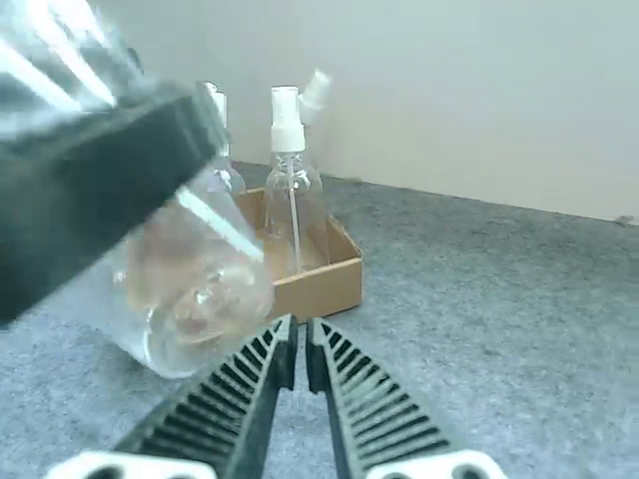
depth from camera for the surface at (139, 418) 25.8 centimeters
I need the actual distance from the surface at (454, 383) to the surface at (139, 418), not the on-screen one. 18.3 centimeters
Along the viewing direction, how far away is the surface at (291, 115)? 29.6 centimeters
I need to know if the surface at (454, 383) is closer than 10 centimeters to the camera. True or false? false
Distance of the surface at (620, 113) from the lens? 36.6 centimeters
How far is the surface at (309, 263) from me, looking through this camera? 35.9 centimeters
